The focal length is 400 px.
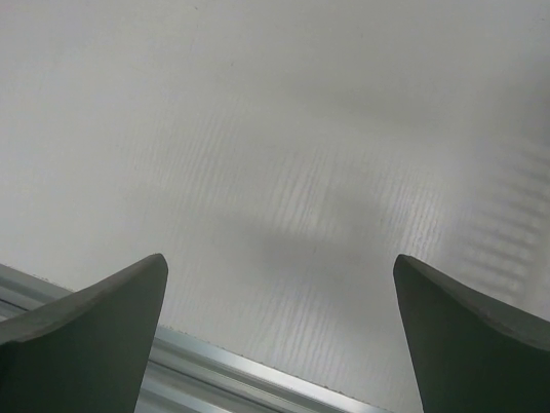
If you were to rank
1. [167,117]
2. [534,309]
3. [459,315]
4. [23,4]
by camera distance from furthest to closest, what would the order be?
[23,4] > [167,117] > [534,309] > [459,315]

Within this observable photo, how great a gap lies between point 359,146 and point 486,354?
0.694 feet

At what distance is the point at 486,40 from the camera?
0.272m

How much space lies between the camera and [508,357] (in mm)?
74

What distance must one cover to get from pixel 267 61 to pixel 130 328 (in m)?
0.226

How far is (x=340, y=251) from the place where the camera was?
278mm

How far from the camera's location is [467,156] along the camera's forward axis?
27.0cm

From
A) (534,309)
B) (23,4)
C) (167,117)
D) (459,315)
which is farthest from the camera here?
(23,4)

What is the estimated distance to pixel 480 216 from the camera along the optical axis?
0.875 feet

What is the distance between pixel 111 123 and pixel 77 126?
28 millimetres

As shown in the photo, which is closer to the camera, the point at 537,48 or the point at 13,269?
the point at 537,48

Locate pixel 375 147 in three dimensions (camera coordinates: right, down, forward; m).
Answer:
(0.070, -0.041, 0.278)

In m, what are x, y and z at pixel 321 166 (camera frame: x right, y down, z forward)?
(0.033, -0.028, 0.282)

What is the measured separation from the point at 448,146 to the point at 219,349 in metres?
0.216

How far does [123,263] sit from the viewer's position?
30.0 cm

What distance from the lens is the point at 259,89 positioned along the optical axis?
29.1 centimetres

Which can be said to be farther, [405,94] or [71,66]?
[71,66]

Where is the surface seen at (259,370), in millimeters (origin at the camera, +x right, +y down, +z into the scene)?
(-11, 117, 283)

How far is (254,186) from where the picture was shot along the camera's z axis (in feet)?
0.945

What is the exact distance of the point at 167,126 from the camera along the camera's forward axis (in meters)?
0.299

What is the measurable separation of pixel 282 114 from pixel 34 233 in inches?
8.44

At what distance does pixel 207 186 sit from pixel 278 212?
0.055 metres

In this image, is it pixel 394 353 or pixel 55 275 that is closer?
pixel 394 353
